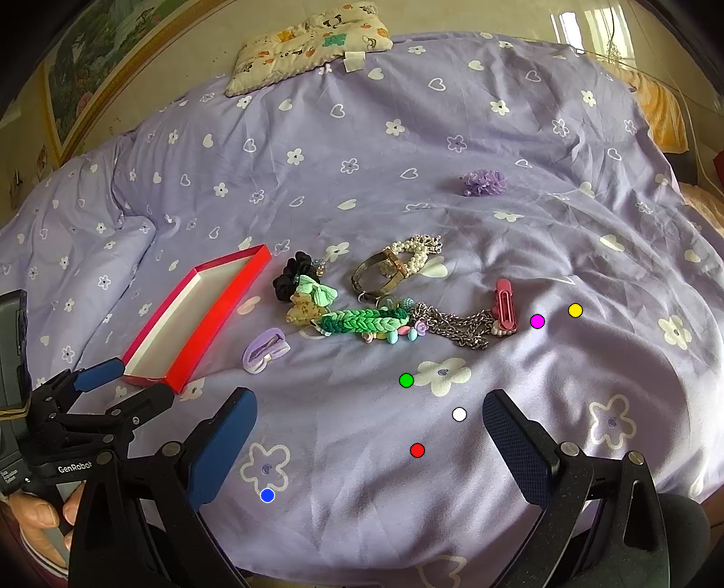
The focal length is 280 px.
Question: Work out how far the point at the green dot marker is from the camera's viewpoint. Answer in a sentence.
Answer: The camera is separated from the point at the green dot marker by 190 millimetres.

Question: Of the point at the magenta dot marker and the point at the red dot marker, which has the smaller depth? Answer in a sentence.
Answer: Of the point at the magenta dot marker and the point at the red dot marker, nearest the camera position is the point at the red dot marker.

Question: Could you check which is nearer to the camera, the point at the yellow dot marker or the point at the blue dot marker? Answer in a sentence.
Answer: Between the point at the yellow dot marker and the point at the blue dot marker, the one closer to the camera is the point at the blue dot marker.

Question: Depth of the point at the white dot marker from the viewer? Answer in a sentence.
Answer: The point at the white dot marker lies at roughly 165 millimetres from the camera.

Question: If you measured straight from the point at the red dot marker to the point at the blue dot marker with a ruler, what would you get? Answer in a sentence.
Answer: The actual distance between the point at the red dot marker and the point at the blue dot marker is close to 110 millimetres.

